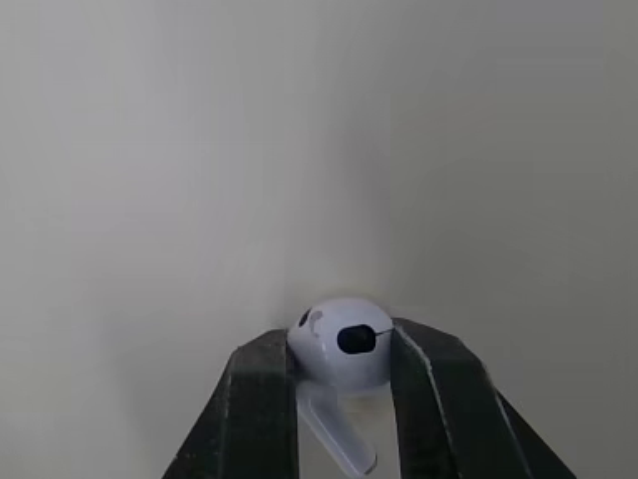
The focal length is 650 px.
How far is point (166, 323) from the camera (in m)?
0.104
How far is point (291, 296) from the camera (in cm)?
10.2
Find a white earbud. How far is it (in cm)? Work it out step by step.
Pixel: (341, 338)
Edges: (332, 455), (342, 299)
Span in the image = sqrt((342 - 332)^2 + (455 - 299)^2) = 156 px
Physical span: about 2.4 cm
Depth = focal length * physical span / span in the image = 650 * 2.4 / 156 = 10.0 cm
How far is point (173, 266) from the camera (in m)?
0.101
